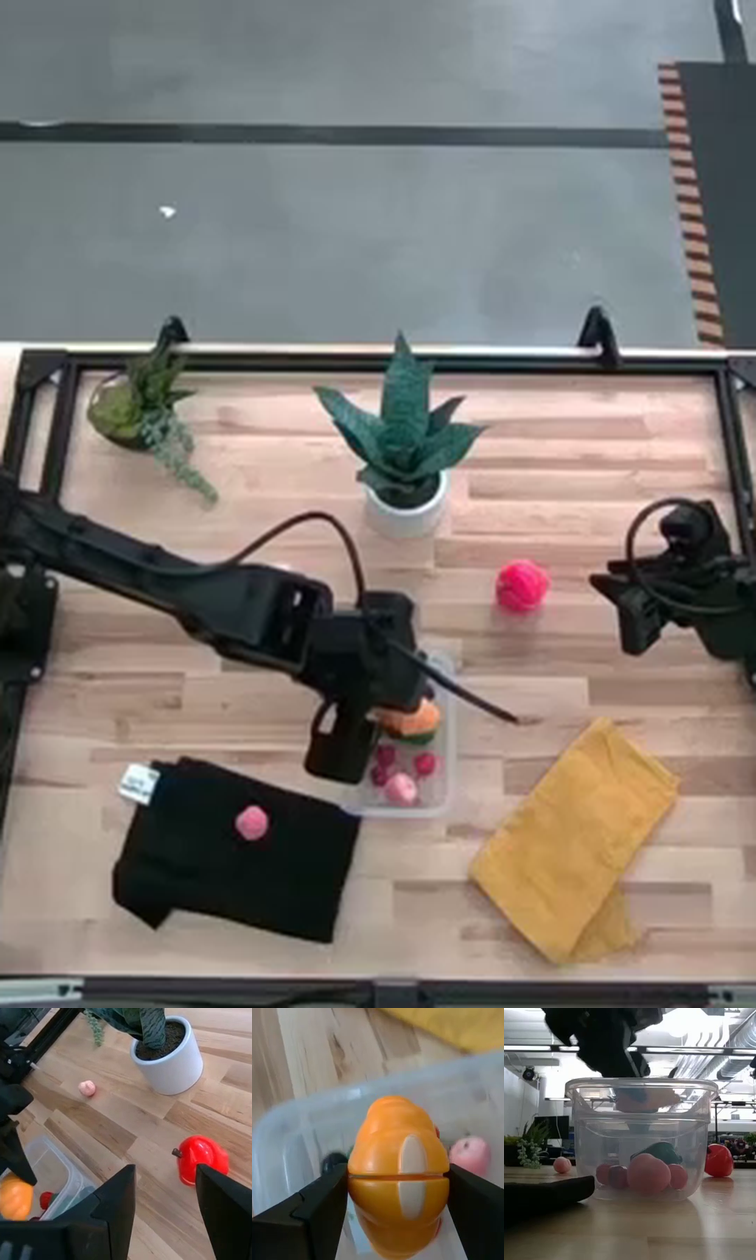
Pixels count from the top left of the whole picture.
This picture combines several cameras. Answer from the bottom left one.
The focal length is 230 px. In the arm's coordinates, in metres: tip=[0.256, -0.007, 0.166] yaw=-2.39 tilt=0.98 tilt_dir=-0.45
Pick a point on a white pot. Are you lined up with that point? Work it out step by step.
White pot: pixel (171, 1060)
Where the gripper would land if lowered straight down: (233, 1226)
Error right in the picture: about -0.032 m
Error up in the picture: about 0.202 m
Picture right, in the arm's axes = (cos(yaw), sin(yaw)) = (cos(-2.39), sin(-2.39)) = (-0.731, -0.683)
Picture up, in the arm's axes = (-sin(yaw), cos(yaw)) = (0.683, -0.731)
Move = error right * picture right + error up * picture up = -0.032 * (-0.731, -0.683) + 0.202 * (0.683, -0.731) = (0.161, -0.126) m
Target = tip + move = (0.256, -0.007) + (0.161, -0.126) = (0.417, -0.133) m
Length of the move = sqrt(0.161^2 + (-0.126)^2) = 0.204 m
Lined up (within 0.02 m)? 0.204 >= 0.02, so no
